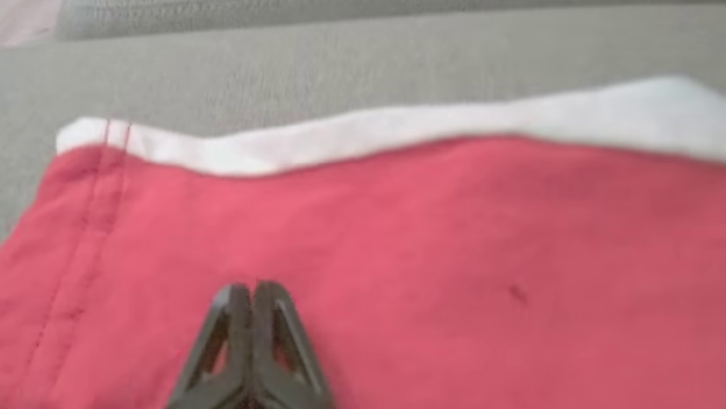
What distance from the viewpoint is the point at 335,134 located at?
0.156 m

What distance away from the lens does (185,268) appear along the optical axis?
12.0 centimetres

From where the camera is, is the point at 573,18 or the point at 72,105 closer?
the point at 72,105

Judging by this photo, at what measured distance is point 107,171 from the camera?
13.8cm

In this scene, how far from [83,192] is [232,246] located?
0.137 ft

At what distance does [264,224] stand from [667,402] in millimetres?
84

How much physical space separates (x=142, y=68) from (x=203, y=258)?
0.159 meters

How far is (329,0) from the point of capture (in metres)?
0.446

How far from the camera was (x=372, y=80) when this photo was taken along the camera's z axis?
0.230 m

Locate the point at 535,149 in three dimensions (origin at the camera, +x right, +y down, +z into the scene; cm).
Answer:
(4.0, -1.3, 15.0)

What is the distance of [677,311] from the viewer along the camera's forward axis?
12.0 cm

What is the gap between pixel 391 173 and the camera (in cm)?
14.8

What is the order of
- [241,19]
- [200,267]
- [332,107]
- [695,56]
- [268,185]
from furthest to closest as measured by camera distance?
1. [241,19]
2. [695,56]
3. [332,107]
4. [268,185]
5. [200,267]

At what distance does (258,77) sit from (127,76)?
60mm

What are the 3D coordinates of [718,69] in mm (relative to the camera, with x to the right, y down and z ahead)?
(125, -48, 237)

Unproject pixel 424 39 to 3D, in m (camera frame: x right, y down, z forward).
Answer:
(0.024, -0.070, 0.261)

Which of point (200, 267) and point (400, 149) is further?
point (400, 149)

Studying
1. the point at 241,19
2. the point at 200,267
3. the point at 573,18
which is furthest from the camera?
the point at 241,19

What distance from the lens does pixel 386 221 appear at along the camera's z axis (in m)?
0.134

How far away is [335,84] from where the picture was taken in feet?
0.748

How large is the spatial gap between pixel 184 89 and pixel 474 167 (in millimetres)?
134
